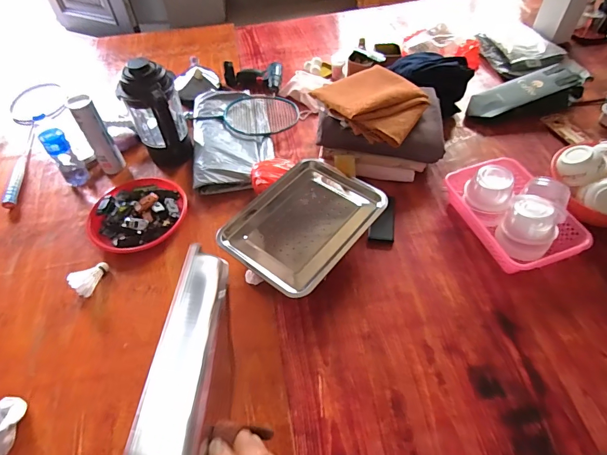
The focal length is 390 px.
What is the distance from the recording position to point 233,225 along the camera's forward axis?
889mm

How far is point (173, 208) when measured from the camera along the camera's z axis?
101.8 centimetres

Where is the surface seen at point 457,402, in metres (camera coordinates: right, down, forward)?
(0.290, 0.331, 0.730)

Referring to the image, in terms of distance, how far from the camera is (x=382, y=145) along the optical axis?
3.319 feet

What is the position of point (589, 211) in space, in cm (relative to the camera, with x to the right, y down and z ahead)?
(66.5, -3.8, 89.8)

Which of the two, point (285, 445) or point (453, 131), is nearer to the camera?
point (285, 445)

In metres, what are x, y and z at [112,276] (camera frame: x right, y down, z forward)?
(-0.460, 0.118, 0.931)

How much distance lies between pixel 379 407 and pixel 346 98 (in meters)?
0.70

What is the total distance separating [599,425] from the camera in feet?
2.27

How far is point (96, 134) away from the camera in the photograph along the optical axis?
106.6 cm

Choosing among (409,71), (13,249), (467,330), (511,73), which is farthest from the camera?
(511,73)

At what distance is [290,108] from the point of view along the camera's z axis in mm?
1292

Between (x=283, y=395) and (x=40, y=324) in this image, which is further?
(x=40, y=324)

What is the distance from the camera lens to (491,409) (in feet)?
2.34

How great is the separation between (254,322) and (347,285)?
0.744 ft

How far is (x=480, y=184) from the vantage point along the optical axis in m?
0.93

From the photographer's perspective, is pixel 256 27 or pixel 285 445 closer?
pixel 285 445

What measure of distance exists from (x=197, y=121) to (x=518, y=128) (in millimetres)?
988

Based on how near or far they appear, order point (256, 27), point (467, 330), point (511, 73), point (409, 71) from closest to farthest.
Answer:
point (467, 330) → point (409, 71) → point (511, 73) → point (256, 27)

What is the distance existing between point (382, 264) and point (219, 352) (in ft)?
1.53

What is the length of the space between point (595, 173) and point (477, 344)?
494 millimetres

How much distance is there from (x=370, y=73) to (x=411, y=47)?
0.46 m

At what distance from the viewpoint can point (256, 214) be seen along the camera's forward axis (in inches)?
35.90
